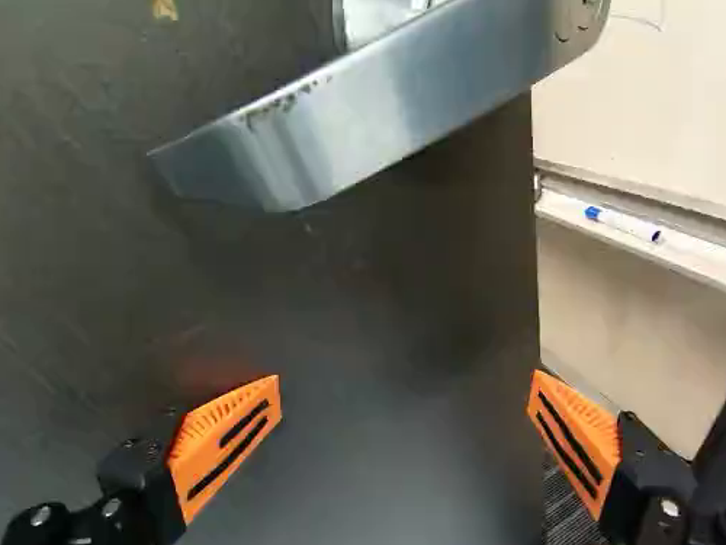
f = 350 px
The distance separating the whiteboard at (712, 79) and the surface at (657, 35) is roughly 3.4 inches.
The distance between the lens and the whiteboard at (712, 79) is 15.2 inches.
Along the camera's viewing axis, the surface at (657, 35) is 16.5 inches out.
